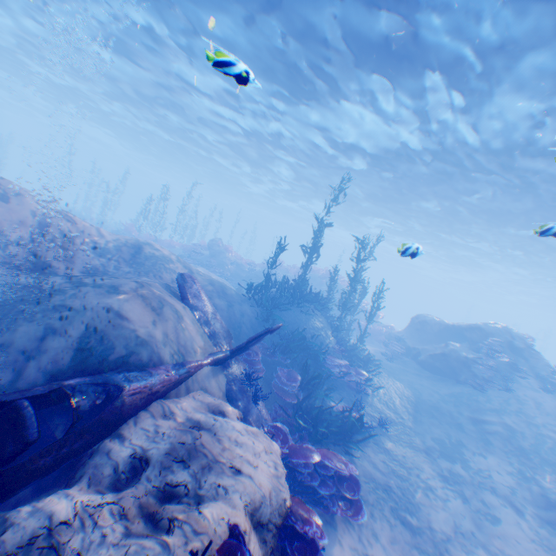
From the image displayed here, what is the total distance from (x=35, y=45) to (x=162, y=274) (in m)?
25.9

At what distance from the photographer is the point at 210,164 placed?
124ft

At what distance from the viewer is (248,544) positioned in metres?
3.25

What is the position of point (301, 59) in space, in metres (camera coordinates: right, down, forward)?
(1.06, -10.02, 12.75)

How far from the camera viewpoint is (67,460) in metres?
3.84

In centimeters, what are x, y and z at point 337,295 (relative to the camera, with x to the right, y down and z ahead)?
(540, 161, 2520)

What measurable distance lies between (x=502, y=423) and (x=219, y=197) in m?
64.1

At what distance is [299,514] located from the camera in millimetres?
4289

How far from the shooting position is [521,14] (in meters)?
7.93

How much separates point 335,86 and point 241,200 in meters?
46.1

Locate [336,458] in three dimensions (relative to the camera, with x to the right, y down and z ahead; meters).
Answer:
(1.42, 4.35, 6.71)

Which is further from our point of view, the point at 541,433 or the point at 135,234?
the point at 135,234

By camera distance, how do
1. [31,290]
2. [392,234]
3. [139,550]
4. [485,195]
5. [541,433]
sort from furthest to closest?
[392,234]
[485,195]
[541,433]
[31,290]
[139,550]

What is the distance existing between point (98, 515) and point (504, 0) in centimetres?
1409

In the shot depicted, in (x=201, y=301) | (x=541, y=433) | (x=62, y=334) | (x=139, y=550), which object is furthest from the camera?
(x=541, y=433)

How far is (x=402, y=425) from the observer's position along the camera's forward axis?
1092 cm

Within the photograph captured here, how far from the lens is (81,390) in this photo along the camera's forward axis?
12.1 ft

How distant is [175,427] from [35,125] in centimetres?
8310

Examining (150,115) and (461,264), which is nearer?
(150,115)

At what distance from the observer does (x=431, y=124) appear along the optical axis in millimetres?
13867

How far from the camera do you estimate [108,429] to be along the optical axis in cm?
420

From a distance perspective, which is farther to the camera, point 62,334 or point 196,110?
point 196,110

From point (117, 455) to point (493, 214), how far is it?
26.5 metres
